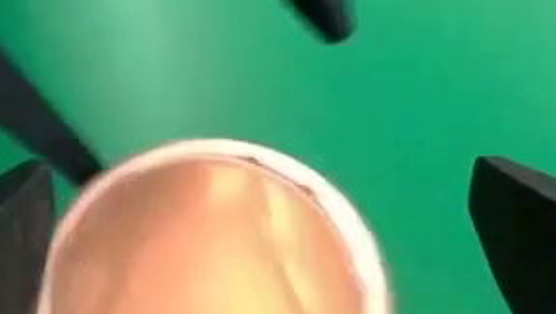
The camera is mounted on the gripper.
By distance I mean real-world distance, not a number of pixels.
How far do you reckon the spot at pixel (308, 97) is from the spot at pixel (518, 214)? No need to be exact. Don't use digits.
one hundred seventy millimetres

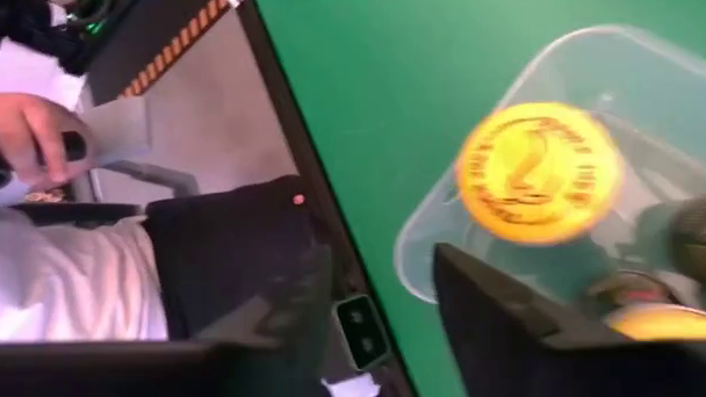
How far do you reckon the spot at pixel (505, 193) is from the spot at pixel (438, 11)? No need to be exact. Don't use digits.
one hundred eighty-eight millimetres

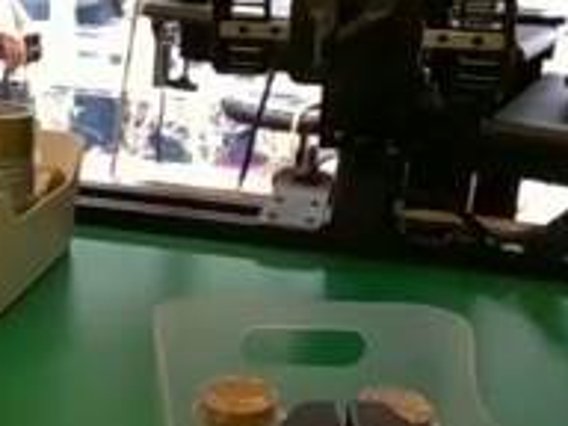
How far do you reckon the spot at pixel (96, 400) is from the spot at pixel (229, 386)? No need to be exact. Don't use digits.
one hundred forty-two millimetres

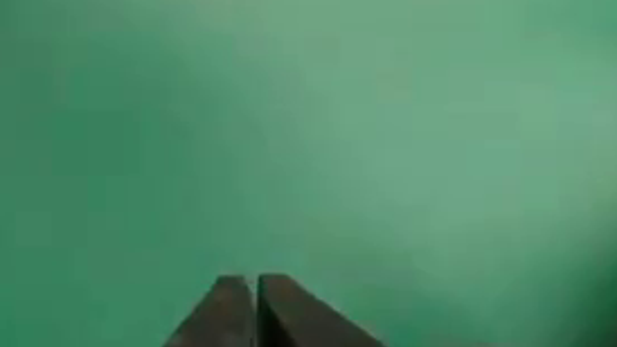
How far do you reckon the spot at pixel (494, 91) is from the spot at pixel (302, 111)? No need to be exact. Don't use digits.
seventy-four millimetres

